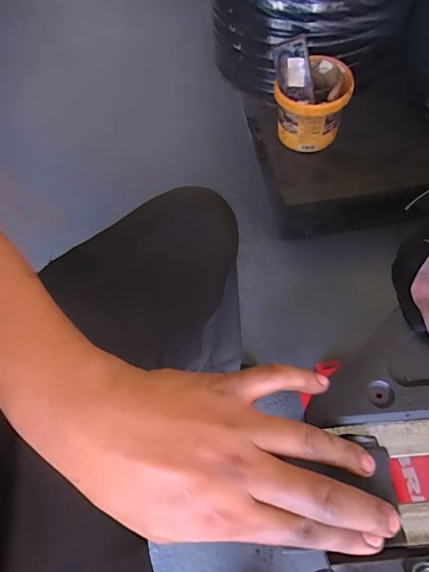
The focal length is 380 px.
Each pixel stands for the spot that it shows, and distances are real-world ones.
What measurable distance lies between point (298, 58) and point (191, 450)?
0.92m

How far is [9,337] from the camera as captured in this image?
198 mm

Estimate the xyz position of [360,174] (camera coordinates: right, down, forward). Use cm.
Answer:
(36.1, -27.6, 94.6)

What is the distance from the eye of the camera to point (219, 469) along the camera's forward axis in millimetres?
191

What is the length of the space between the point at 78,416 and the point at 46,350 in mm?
40

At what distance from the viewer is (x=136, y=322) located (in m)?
0.38

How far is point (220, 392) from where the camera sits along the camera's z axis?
0.22 metres

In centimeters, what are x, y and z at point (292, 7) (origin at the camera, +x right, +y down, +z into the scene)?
(18.3, -65.1, 89.4)

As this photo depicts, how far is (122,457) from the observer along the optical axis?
18.6cm

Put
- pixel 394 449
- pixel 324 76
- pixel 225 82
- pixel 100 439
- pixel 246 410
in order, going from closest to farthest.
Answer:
pixel 100 439 → pixel 246 410 → pixel 394 449 → pixel 324 76 → pixel 225 82

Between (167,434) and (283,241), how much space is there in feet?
2.92

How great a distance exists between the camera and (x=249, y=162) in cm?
116.6

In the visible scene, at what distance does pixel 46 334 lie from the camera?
0.21 meters

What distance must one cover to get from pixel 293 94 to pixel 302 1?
202 mm

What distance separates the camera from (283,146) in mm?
1016

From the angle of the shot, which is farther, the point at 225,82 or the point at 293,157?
the point at 225,82

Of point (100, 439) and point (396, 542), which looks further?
point (396, 542)

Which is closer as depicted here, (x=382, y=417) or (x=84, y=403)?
(x=84, y=403)

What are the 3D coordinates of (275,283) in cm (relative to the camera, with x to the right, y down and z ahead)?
(16.6, -0.8, 104.8)

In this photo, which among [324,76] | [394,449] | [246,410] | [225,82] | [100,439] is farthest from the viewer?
[225,82]

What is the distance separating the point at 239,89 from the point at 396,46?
1.508ft

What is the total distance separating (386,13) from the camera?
2.997 feet

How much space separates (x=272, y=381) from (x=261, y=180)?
97.3 cm
